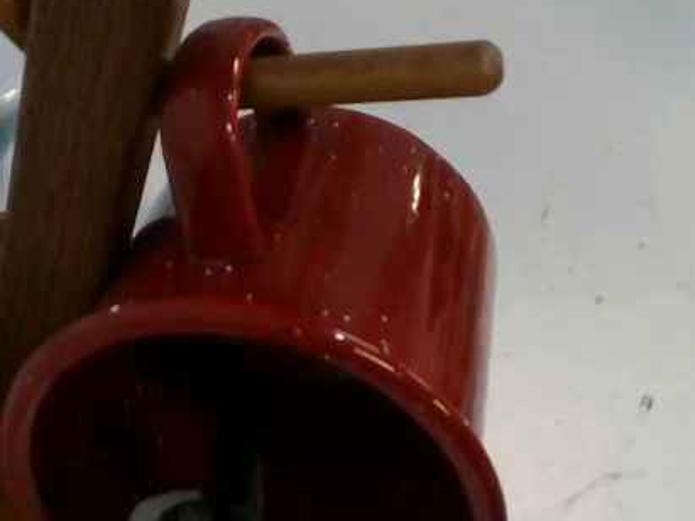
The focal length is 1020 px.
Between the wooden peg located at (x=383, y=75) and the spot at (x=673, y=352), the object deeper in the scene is the spot at (x=673, y=352).
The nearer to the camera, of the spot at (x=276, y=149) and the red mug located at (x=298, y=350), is the red mug located at (x=298, y=350).
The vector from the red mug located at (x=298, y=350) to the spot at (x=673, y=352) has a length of 263 mm.
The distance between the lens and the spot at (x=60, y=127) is 196 mm.
